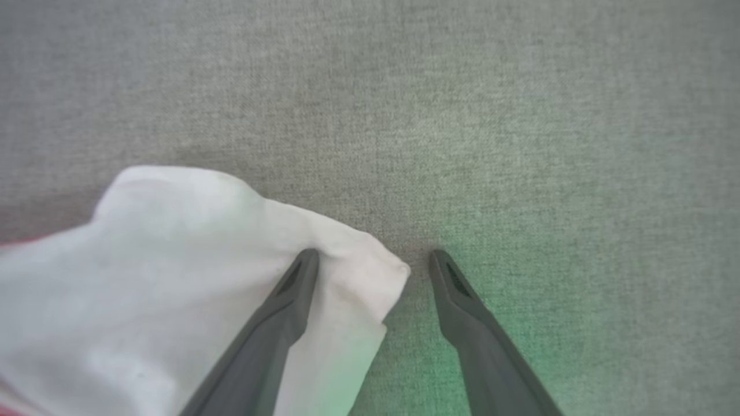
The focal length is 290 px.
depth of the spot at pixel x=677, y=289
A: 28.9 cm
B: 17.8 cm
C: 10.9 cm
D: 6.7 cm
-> C
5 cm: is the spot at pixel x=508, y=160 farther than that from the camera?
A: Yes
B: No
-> A
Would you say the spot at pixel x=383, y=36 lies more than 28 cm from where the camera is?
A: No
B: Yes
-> A
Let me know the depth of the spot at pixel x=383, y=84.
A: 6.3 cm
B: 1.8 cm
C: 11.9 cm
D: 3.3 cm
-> C
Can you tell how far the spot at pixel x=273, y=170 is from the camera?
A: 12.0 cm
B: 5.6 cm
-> A
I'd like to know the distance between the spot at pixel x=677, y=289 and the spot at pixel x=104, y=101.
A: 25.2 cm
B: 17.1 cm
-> A
